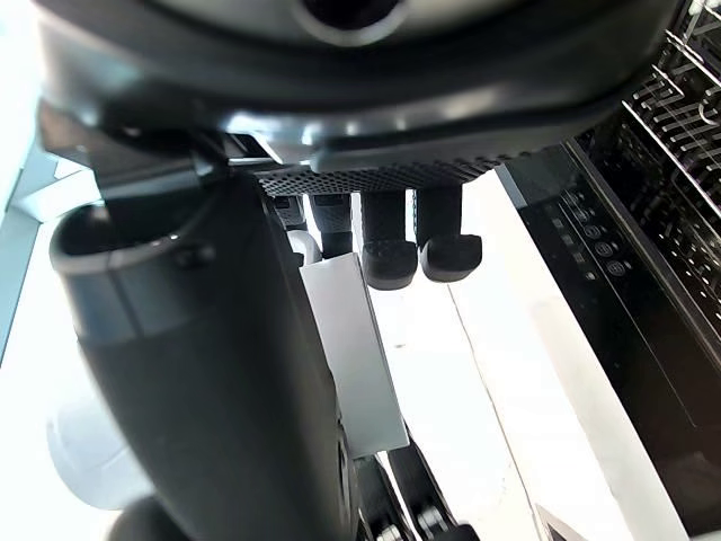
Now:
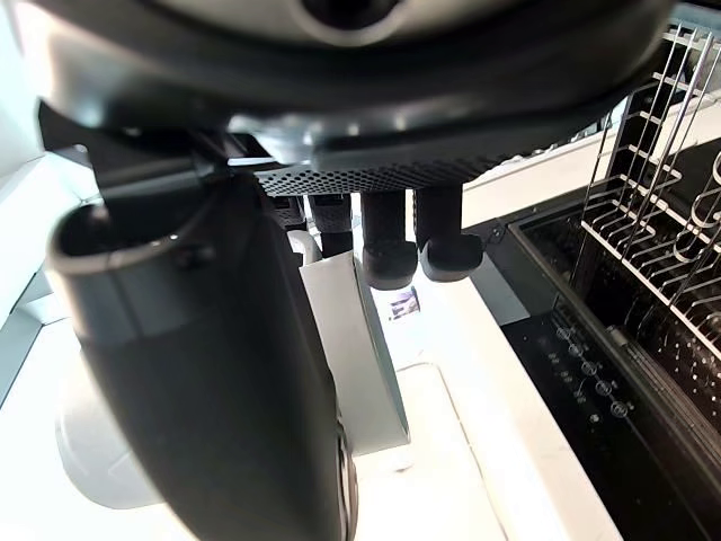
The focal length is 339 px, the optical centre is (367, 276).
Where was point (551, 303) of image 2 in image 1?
[572, 163]
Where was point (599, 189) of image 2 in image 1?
hidden
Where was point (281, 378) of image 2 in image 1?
on the gripper
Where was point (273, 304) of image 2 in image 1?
on the gripper
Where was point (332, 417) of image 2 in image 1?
on the gripper
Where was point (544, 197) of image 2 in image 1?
hidden
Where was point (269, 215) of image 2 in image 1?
on the gripper
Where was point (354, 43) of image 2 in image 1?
on the gripper
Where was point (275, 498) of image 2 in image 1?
on the gripper
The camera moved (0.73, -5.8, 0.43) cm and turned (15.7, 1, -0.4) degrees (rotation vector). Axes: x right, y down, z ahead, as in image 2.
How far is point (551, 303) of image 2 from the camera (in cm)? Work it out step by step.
Same point in image 1: (572, 163)
Lens distortion: small
With the camera's turn undone = (572, 163) rotated by (-15.7, -1, 0.4) degrees = (555, 262)
Parallax in y = 262 - 303 = -41 px
Pixels from centre = 262 - 276 = -14 px
Depth = (focal length * move down - pixels from centre * move ahead) / parallax = (339 * (-5.8) - (-14) * 0.43) / (-41) = (-1966.2 - (-6.02)) / (-41) = -1960.18 / (-41) = 47.8 cm
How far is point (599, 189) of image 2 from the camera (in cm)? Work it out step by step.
Same point in image 1: hidden, so can't triangulate
Depth ≈ 54.1 cm
